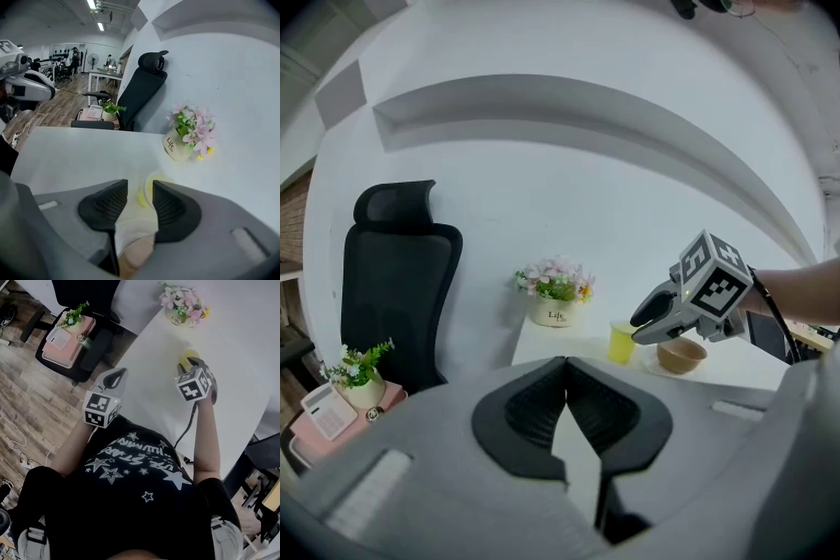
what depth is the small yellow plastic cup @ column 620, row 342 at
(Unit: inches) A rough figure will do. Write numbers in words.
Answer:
twelve inches
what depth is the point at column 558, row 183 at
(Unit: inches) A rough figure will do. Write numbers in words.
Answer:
twenty inches
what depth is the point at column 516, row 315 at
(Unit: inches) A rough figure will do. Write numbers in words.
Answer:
twenty-two inches
